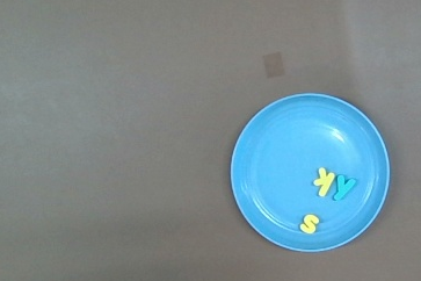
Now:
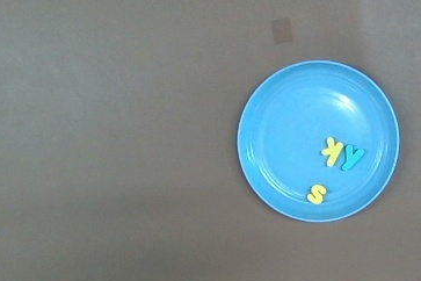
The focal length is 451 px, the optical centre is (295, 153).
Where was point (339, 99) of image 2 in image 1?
[330, 130]
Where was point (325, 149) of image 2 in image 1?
[317, 179]
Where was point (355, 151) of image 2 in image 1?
[346, 181]
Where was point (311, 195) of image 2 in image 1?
[304, 225]
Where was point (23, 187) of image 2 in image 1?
[21, 219]
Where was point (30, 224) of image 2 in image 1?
[27, 256]
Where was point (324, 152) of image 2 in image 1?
[316, 183]
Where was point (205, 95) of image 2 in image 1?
[200, 128]
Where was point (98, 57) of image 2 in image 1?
[95, 92]
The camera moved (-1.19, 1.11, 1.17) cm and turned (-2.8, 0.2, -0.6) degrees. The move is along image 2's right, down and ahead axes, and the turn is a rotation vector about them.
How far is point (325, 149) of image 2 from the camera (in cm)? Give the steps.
In image 1: (317, 179)
Lens distortion: small
Corrected for the turn = (317, 179) rotated by (2.8, -0.2, 0.6) degrees = (315, 157)
Shift in x = 315 - 325 = -10 px
Pixels from centre = 315 - 295 = 20 px
Depth = (focal length * move right - pixels from centre * move ahead) / shift = (451 * (-1.19) - 20 * 1.17) / (-10) = (-536.69 - 23.4) / (-10) = -560.09 / (-10) = 56.0 cm
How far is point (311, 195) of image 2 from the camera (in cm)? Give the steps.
In image 1: (304, 225)
Lens distortion: small
Corrected for the turn = (304, 225) rotated by (2.8, -0.2, 0.6) degrees = (302, 203)
Shift in x = 302 - 311 = -9 px, too small to triangulate
Estimated depth ~ 57.1 cm
